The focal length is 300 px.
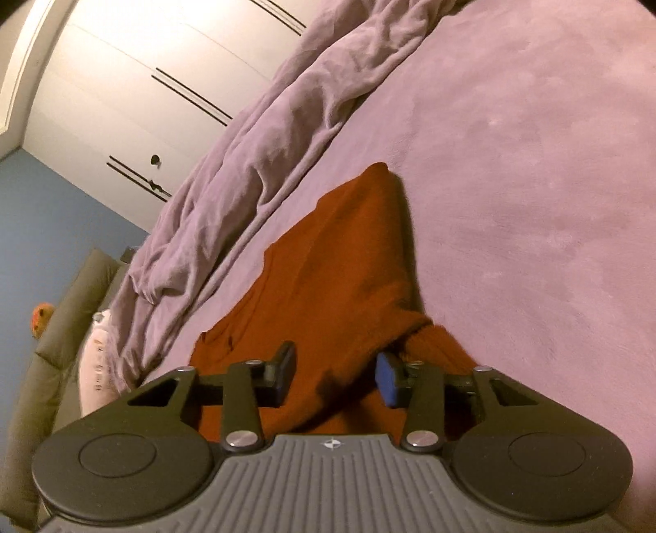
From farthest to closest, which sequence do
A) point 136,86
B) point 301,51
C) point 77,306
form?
1. point 136,86
2. point 77,306
3. point 301,51

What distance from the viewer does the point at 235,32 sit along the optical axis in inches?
56.01

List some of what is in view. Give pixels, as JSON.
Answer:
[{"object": "grey sofa", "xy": [53, 349]}]

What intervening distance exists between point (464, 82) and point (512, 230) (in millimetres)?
189

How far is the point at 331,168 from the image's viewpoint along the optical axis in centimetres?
38.5

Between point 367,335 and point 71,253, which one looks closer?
point 367,335

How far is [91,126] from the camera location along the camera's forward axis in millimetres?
1604

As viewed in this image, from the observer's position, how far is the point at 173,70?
1.515m

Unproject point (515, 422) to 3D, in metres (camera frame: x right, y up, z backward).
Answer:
(0.042, -0.033, -0.055)

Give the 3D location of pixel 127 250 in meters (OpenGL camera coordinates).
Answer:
(-1.615, 0.209, -2.021)

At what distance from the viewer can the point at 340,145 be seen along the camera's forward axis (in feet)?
1.310

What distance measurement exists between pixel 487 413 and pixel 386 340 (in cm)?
7.2

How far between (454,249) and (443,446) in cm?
13.0

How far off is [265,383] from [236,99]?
7.064 feet

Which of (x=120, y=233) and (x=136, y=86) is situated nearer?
(x=136, y=86)

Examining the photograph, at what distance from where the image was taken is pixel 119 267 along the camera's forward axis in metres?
1.708

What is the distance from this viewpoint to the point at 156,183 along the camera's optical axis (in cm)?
204.6

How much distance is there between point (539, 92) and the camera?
151mm
